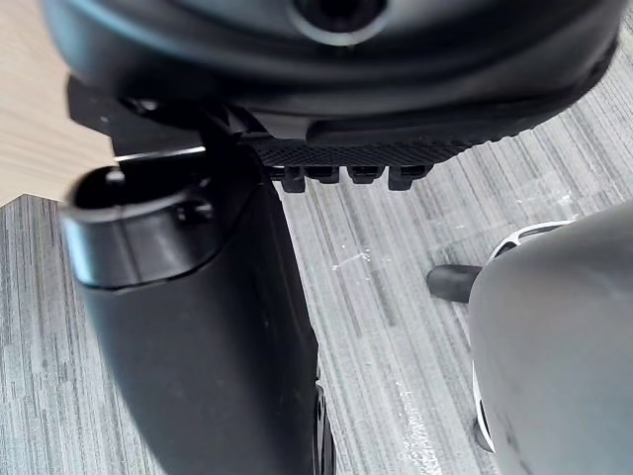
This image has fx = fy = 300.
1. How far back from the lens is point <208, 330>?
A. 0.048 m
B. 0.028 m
A
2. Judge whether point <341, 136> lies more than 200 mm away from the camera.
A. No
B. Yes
A
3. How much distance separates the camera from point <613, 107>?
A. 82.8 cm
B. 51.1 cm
B
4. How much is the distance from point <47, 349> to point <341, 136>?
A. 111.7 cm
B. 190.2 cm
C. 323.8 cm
A
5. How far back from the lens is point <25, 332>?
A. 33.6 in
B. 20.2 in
A
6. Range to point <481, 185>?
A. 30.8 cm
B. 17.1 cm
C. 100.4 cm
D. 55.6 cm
D
